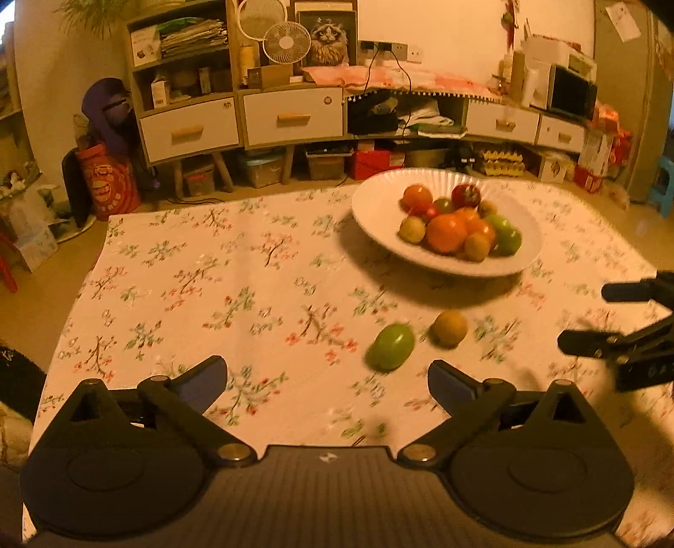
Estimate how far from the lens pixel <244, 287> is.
283 mm
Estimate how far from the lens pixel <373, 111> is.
1051 mm
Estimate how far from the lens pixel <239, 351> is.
231 mm
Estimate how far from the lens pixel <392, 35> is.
1061 mm
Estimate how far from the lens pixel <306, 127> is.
1068 mm
